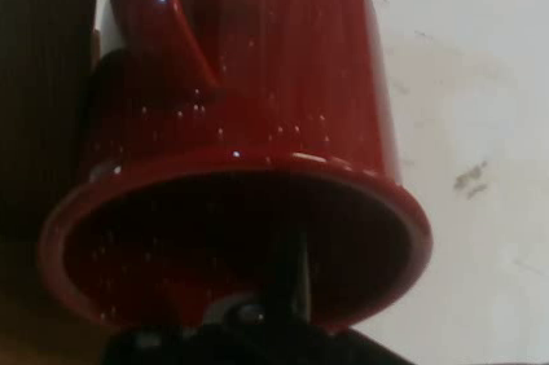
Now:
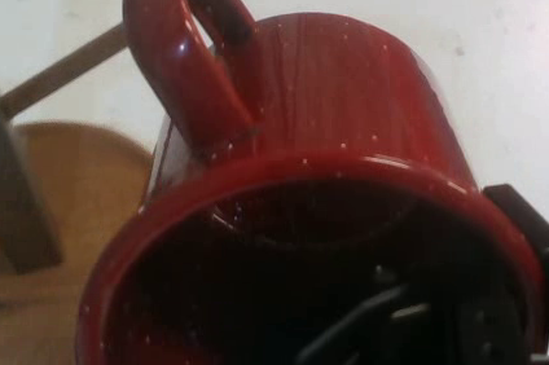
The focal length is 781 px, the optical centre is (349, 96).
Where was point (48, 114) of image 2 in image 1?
hidden
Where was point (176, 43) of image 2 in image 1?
moved
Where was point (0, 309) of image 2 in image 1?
out of view
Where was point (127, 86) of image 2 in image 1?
hidden
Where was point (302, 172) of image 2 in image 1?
moved
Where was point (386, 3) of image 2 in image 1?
out of view
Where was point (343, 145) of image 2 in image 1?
moved
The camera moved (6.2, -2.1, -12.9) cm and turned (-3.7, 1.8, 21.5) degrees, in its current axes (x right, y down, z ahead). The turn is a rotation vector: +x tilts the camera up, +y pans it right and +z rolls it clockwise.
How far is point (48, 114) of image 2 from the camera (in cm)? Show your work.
In image 1: hidden, so can't triangulate
Estimated depth ≈ 46.9 cm
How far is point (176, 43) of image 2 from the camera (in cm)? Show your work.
In image 1: it moved, so can't triangulate
Estimated depth ≈ 12.4 cm
